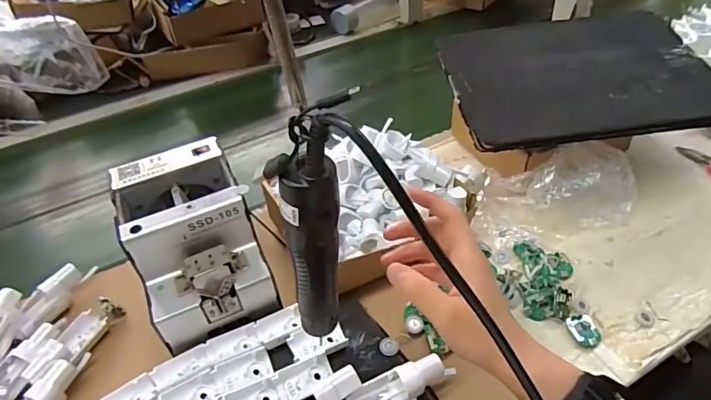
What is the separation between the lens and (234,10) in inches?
38.65

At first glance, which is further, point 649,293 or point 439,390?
point 649,293

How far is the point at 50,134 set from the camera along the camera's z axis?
0.923m

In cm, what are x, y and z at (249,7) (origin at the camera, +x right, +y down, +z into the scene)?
(-21.8, -39.3, 98.8)

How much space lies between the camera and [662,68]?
65.4 centimetres

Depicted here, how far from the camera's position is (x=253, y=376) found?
48.9 centimetres

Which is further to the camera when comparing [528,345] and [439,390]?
[439,390]

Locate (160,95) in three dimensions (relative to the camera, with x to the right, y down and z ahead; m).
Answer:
(-0.396, -0.212, 0.976)

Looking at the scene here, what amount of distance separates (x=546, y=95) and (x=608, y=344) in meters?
0.320

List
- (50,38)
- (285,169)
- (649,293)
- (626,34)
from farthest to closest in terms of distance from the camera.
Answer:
1. (50,38)
2. (626,34)
3. (649,293)
4. (285,169)

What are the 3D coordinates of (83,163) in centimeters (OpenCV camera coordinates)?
(-55.5, -7.4, 98.3)

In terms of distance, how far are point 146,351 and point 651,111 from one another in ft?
2.226

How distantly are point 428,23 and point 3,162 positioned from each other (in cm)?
94.3

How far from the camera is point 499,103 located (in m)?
0.632

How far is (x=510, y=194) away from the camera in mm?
664

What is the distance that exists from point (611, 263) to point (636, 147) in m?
0.233

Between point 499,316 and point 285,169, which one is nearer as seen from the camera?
point 285,169

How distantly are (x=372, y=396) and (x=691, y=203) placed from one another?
50.4 cm

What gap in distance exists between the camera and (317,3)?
3.993ft

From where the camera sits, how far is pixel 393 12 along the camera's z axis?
117.4cm

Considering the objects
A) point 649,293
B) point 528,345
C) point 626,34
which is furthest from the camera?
point 626,34

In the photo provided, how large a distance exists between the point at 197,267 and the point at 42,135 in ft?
2.077

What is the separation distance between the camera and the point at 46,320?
0.551 m
